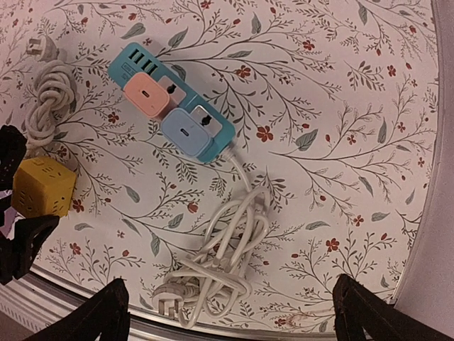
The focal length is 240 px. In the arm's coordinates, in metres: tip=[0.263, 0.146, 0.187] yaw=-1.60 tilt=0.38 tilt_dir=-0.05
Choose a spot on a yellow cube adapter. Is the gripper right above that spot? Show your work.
Yellow cube adapter: pixel (43, 184)
Spot straight below the gripper: (228, 210)
Offset right in the image ~ -0.192 m
Offset up in the image ~ 0.035 m
Image right, in the arm's axes = (cos(yaw), sin(yaw)) = (cos(-1.60), sin(-1.60)) = (-0.029, -1.000)
Image up, in the arm's axes = (-sin(yaw), cos(yaw)) = (1.000, -0.029)
Move = offset right * image right + offset up * image up = -0.192 * (-0.029, -1.000) + 0.035 * (1.000, -0.029) = (0.041, 0.191) m
Target = tip + move = (0.263, 0.146) + (0.041, 0.191) = (0.304, 0.337) m
Length of the move = sqrt(0.041**2 + 0.191**2) = 0.195 m
Lined up (within 0.02 m)? 0.195 >= 0.02, so no
